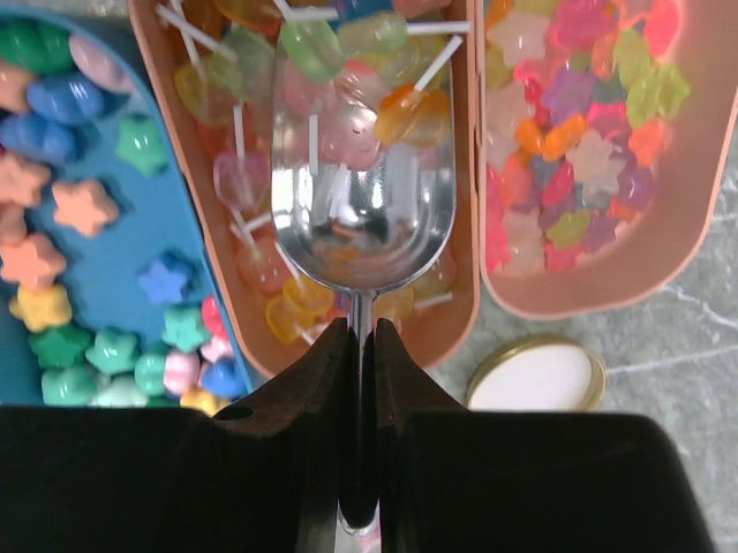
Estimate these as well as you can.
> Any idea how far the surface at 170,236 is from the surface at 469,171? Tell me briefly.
About 13.1 centimetres, straight-line.
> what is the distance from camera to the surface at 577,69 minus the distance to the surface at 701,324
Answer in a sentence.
Depth difference is -10.4 centimetres.
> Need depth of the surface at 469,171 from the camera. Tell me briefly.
Maybe 16.7 centimetres.
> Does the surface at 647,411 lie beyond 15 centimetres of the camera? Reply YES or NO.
YES
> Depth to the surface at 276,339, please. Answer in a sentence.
It's roughly 21.2 centimetres from the lens.
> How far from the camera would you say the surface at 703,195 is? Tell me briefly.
Roughly 18.7 centimetres from the viewpoint.
